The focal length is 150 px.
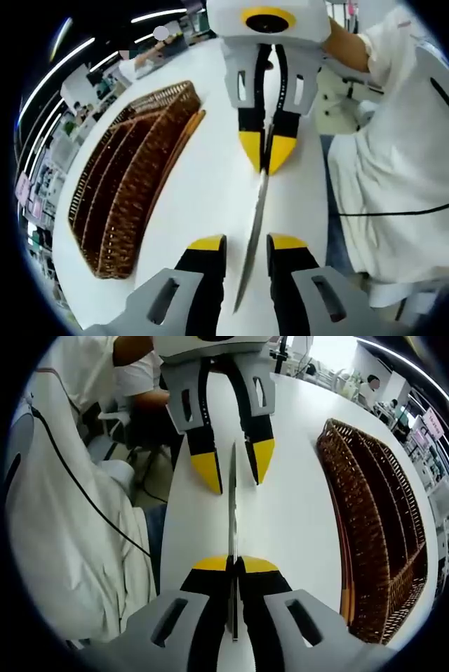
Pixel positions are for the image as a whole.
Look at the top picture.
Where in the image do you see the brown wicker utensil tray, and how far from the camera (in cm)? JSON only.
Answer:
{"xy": [123, 188], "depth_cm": 13.1}

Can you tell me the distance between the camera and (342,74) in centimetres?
71.5

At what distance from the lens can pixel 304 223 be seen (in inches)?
4.83

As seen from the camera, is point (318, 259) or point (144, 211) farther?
point (144, 211)

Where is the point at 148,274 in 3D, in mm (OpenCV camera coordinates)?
(-109, 121, 121)

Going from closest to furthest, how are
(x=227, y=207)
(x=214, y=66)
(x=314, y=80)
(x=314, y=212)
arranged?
(x=314, y=80) < (x=314, y=212) < (x=227, y=207) < (x=214, y=66)

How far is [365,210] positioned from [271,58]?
0.48 meters

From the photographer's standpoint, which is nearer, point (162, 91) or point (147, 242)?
point (147, 242)

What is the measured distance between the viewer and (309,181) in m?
0.14

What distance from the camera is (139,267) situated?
0.13 metres

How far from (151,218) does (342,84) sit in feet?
7.09

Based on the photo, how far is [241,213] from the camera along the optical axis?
0.14 metres

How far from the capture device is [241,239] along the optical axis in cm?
12.9

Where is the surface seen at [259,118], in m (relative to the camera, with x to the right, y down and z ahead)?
(0.018, -0.048, 0.124)

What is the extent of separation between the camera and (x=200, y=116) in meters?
0.23

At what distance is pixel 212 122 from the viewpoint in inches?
8.87

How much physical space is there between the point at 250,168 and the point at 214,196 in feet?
0.17

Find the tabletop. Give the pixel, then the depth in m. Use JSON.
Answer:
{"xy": [203, 188], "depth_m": 0.166}
